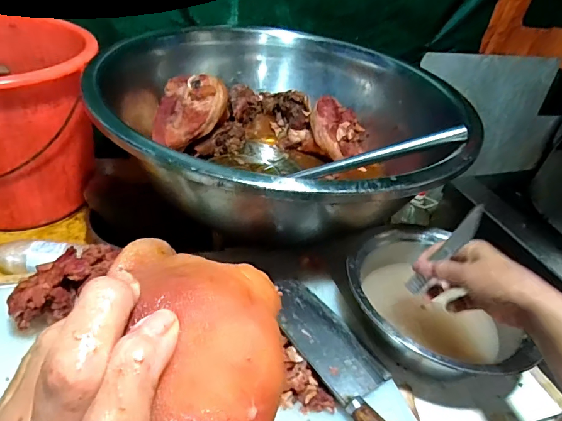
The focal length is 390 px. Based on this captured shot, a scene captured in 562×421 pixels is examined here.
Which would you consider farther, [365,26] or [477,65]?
[477,65]

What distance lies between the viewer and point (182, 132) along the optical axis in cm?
76.4

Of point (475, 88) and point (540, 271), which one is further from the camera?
point (475, 88)

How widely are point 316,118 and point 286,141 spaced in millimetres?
81

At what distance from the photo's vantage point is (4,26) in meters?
0.816

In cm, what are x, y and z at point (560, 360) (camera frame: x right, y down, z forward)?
(25.2, 13.7, 36.7)

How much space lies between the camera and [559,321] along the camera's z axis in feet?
1.203

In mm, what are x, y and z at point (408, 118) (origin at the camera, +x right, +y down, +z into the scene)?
(275, -201, 862)

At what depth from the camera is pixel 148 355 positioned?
0.126 metres

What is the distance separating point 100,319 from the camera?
131mm

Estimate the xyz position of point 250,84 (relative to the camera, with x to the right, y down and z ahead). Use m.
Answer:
(-0.081, -0.327, 1.004)

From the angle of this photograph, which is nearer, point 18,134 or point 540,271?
point 18,134

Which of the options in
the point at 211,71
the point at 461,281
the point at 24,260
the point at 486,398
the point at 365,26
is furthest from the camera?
the point at 365,26

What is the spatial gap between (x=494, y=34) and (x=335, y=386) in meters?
1.544

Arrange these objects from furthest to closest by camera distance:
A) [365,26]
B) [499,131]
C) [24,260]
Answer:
[499,131] → [365,26] → [24,260]

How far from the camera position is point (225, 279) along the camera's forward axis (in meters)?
0.166

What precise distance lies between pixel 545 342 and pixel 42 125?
785 millimetres

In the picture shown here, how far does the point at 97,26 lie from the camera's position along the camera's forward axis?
3.007 feet

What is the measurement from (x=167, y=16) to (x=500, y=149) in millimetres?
1446

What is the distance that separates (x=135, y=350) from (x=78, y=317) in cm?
2.3

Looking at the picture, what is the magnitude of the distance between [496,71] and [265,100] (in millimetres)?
1063

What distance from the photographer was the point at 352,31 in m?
1.178

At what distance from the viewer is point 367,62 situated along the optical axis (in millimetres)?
908
